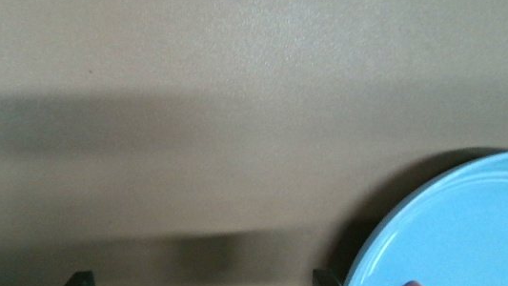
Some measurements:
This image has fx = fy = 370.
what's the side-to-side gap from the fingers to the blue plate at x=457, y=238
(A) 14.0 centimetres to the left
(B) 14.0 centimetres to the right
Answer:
(B)
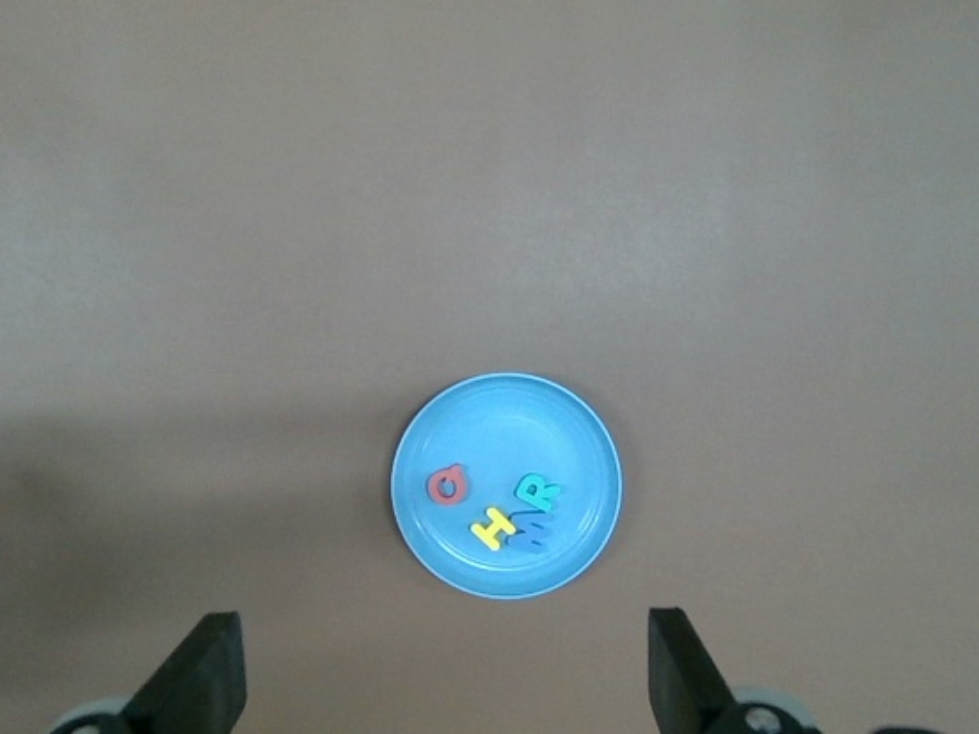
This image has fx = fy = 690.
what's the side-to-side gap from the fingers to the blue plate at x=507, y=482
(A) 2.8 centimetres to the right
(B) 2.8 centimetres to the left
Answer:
(A)
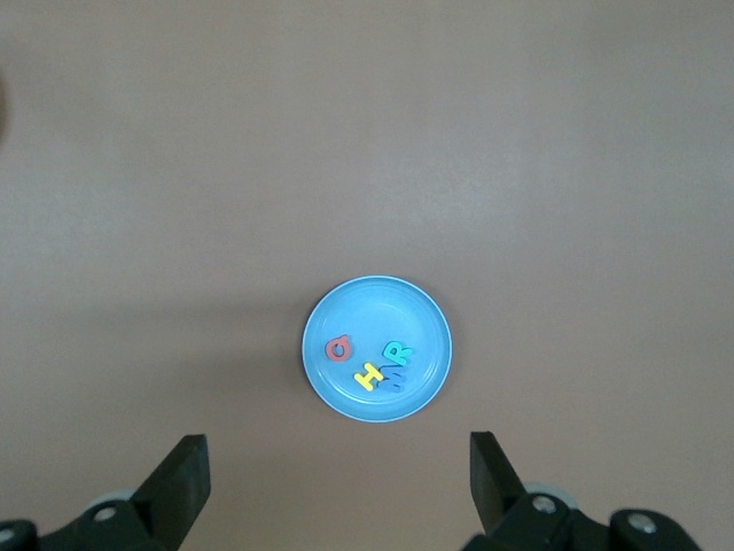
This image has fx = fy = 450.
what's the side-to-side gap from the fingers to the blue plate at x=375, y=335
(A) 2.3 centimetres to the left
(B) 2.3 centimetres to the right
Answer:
(B)
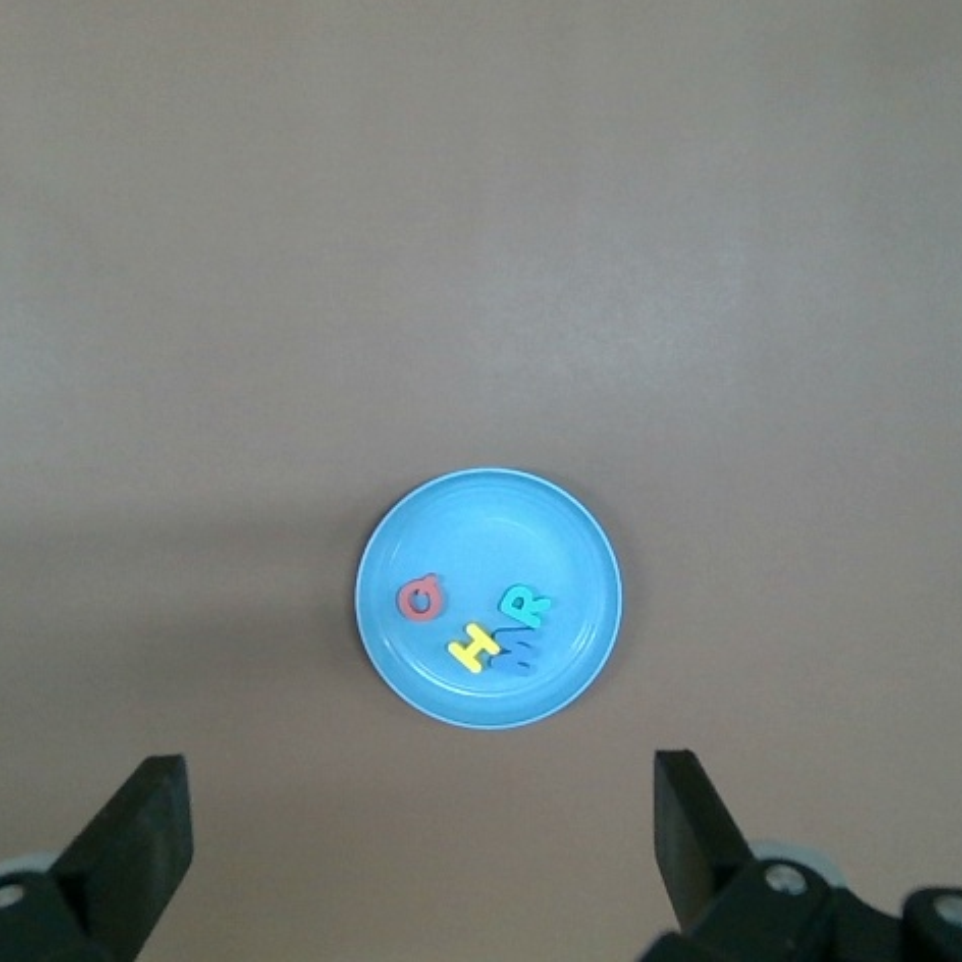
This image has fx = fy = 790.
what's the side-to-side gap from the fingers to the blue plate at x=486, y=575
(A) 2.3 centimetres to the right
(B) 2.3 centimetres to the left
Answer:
(A)
